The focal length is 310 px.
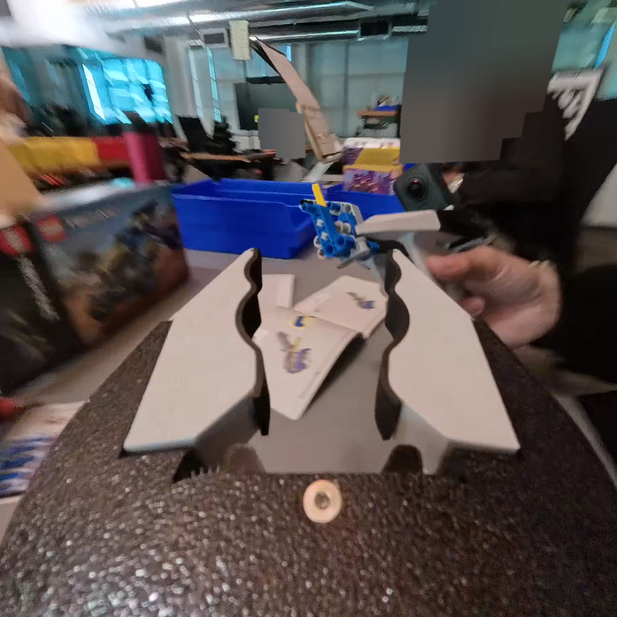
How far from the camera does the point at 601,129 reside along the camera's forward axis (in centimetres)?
93.8

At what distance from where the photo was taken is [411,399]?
0.071 m

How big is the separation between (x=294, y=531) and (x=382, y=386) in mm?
35

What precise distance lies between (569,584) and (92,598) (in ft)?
0.205

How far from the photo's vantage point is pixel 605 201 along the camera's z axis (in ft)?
9.871

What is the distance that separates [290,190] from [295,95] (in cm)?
62.2

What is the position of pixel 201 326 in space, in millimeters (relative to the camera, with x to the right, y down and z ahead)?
(-30, 5, 93)

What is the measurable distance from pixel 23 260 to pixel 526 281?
40.0 centimetres

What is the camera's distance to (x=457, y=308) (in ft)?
0.316

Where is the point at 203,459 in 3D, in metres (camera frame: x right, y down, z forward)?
(-0.021, 0.030, 0.067)

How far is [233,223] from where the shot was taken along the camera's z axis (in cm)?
54.5

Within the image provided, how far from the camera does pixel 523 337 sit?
0.233 metres

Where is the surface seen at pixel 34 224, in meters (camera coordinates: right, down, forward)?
(-0.230, -0.073, 0.274)

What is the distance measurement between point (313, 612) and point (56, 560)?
3.9 centimetres

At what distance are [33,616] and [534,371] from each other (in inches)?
13.74

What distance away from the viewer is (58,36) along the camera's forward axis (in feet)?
15.452

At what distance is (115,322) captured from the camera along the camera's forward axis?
1.209ft

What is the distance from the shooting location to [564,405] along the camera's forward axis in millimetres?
255
